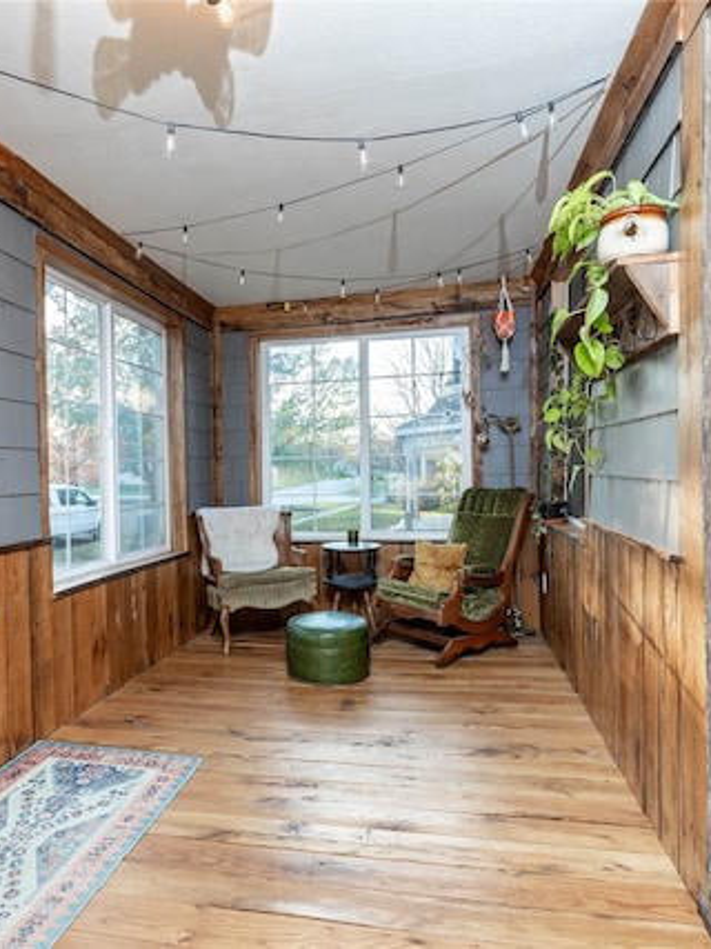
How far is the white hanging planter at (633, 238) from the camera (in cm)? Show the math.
Endpoints: (596, 240), (669, 225)
Real size ≈ 21.2 cm
Size in the image = sqrt((669 - 596)^2 + (240 - 225)^2) = 75 px
Focal length ≈ 660 px
Depth = focal length * real size / size in the image = 660 * 21.2 / 75 = 186.6 cm
